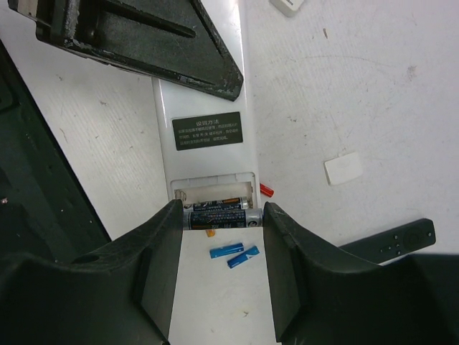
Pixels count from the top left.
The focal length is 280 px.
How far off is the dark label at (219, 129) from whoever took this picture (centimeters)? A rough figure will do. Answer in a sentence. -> The range from the camera to the dark label at (219, 129) is 15 centimeters.
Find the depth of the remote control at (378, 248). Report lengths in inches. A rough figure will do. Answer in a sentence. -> The range from the camera to the remote control at (378, 248) is 15 inches.
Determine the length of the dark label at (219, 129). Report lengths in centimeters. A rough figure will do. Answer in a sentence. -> Measured along its longest side, the dark label at (219, 129) is about 4 centimeters.
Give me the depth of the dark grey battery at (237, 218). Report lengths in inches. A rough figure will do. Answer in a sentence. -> From where the picture was taken, the dark grey battery at (237, 218) is about 6 inches away.
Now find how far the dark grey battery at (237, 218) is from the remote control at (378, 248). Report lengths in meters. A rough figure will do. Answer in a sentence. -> distance from the remote control at (378, 248) to the dark grey battery at (237, 218) is roughly 0.31 meters
